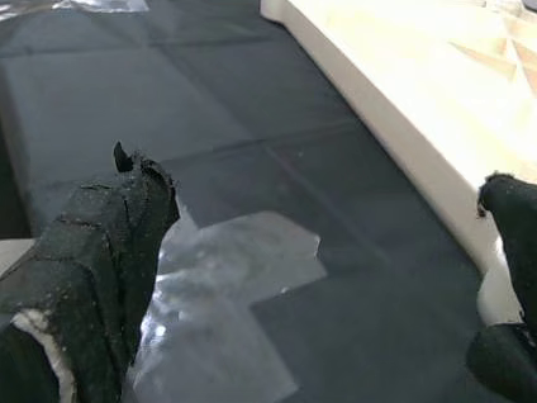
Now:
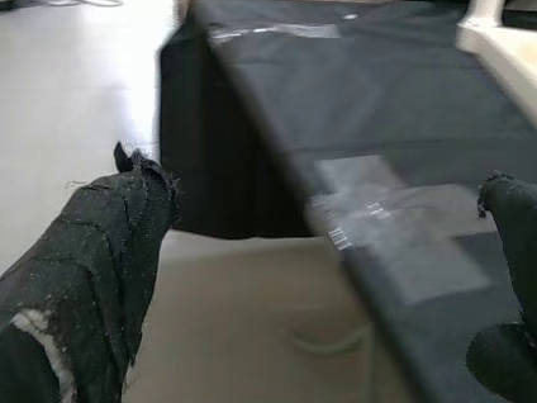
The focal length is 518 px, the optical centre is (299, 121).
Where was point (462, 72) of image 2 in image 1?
[292, 42]
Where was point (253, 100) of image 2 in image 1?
[8, 107]
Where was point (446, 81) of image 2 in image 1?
[271, 55]
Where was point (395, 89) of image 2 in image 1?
[207, 71]
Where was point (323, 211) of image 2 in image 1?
hidden
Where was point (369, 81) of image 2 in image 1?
[175, 64]
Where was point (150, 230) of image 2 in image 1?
on the gripper
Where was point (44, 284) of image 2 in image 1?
on the gripper
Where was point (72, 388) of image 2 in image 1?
on the gripper
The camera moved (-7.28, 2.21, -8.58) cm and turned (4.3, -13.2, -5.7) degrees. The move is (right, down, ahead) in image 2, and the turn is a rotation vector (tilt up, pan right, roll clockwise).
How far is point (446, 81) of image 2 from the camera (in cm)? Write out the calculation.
Match in image 1: (271, 55)
Lens distortion: small
Without the rotation = (271, 55) rotated by (-4.3, 13.2, 5.7) degrees = (396, 97)
Parallax in x = 396 - 446 = -50 px
Pixels from centre = 396 - 299 = 97 px
Depth = (focal length * move right - pixels from centre * move ahead) / parallax = (518 * (-7.28) - 97 * (-8.58)) / (-50) = (-3771.04 - (-832.26)) / (-50) = -2938.78 / (-50) = 58.8 cm
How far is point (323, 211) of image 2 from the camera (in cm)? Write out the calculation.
Match in image 1: hidden, so can't triangulate
Depth by eye ~ 32.5 cm
